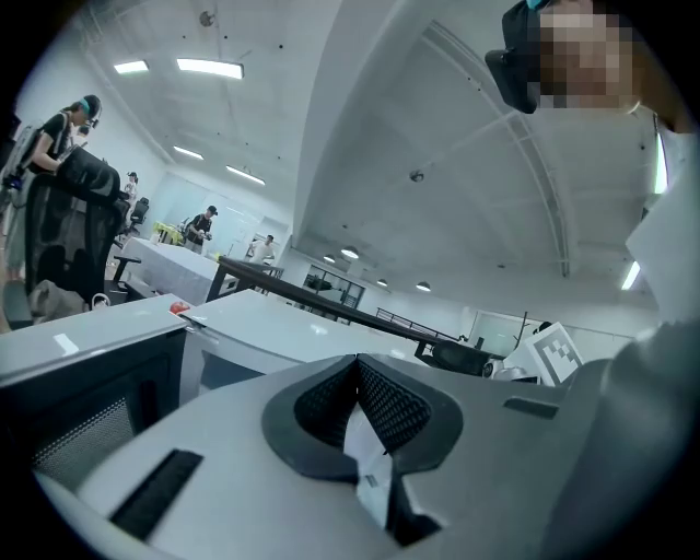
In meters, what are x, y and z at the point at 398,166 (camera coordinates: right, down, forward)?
(0.781, -1.750, 2.340)

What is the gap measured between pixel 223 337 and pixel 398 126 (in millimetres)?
2680

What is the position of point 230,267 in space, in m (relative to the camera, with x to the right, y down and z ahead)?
(-0.620, -0.035, 0.738)

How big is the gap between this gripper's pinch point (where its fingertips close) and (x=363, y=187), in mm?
3450

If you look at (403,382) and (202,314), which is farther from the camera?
(202,314)

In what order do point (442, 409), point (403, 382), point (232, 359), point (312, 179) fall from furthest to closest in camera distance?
point (312, 179) → point (232, 359) → point (403, 382) → point (442, 409)

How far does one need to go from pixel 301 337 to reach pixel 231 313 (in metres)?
0.106

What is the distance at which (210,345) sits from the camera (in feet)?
0.432

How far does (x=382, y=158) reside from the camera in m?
2.289

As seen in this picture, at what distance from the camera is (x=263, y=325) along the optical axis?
0.692 feet

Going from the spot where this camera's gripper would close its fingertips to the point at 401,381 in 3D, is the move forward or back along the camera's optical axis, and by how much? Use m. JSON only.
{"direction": "back", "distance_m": 0.043}

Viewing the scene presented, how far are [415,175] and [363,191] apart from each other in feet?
4.938

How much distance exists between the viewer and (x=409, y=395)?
59 mm

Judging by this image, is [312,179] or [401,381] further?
[312,179]

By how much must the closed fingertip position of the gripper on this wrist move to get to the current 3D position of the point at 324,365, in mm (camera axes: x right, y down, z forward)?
(-23, 1, -21)

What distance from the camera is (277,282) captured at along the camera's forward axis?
828 mm

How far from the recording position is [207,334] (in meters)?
0.130

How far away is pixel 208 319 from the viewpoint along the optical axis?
144mm

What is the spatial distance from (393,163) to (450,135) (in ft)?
3.251

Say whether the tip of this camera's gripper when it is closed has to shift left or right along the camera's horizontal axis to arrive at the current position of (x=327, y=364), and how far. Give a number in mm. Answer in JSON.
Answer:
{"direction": "left", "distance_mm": 22}

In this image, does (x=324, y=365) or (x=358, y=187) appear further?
(x=358, y=187)

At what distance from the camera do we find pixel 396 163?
2.291m

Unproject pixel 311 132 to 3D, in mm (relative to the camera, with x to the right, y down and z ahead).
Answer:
(-305, -1097, 1023)

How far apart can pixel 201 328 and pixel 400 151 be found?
2856mm

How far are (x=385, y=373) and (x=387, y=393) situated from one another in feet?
0.034

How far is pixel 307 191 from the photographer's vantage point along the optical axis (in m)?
1.938

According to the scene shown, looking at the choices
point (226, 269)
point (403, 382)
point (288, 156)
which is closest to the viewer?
point (403, 382)
